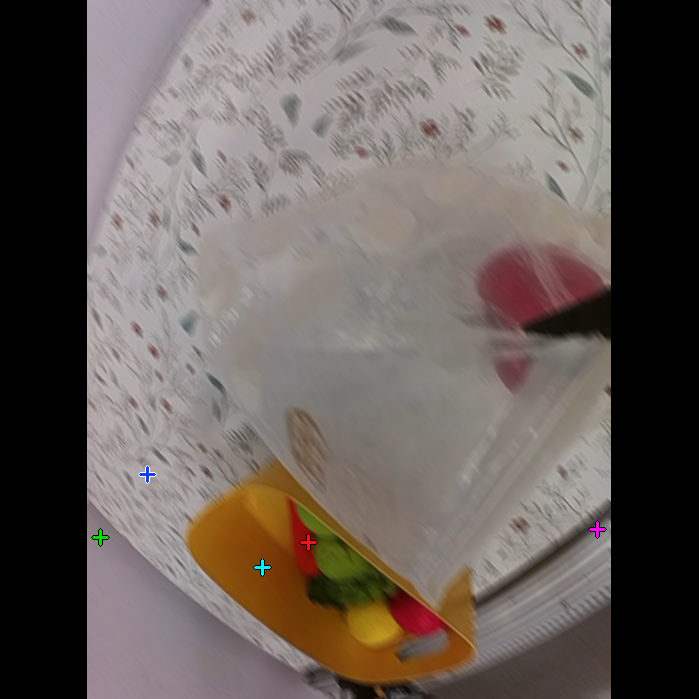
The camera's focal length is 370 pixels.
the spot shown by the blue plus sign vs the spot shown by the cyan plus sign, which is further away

the spot shown by the blue plus sign

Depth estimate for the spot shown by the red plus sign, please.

383 millimeters

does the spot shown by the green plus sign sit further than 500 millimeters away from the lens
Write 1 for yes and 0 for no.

1

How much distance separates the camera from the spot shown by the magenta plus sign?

317 millimeters

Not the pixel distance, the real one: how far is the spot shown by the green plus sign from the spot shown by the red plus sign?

604 millimeters

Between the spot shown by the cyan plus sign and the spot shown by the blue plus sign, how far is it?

253 millimeters

